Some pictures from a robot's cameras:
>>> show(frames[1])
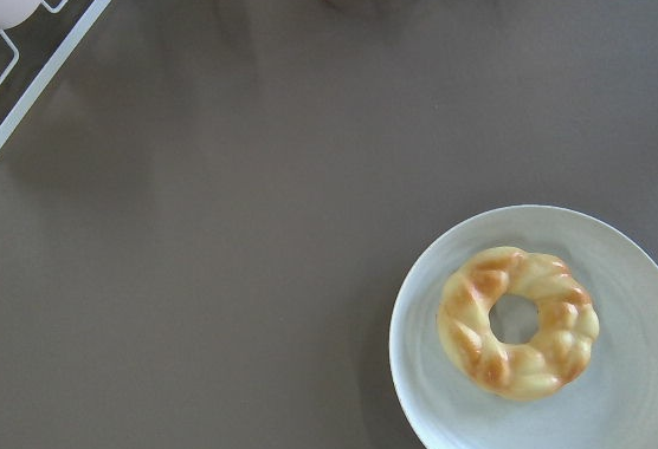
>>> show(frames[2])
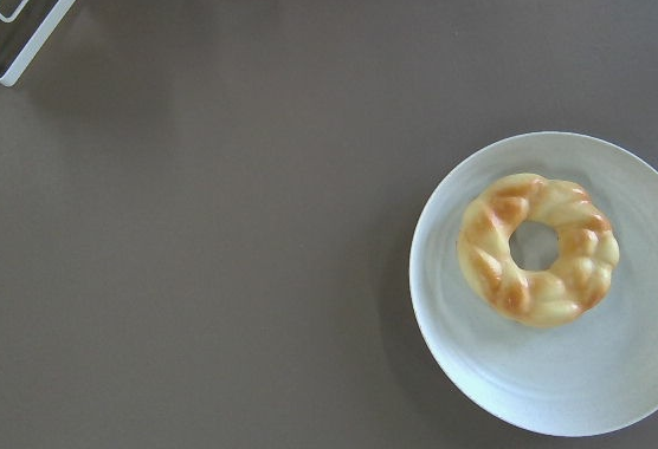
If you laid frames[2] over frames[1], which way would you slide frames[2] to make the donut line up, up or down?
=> Down.
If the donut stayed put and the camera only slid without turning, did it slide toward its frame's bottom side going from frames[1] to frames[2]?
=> Yes.
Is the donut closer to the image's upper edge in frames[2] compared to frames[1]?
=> Yes.
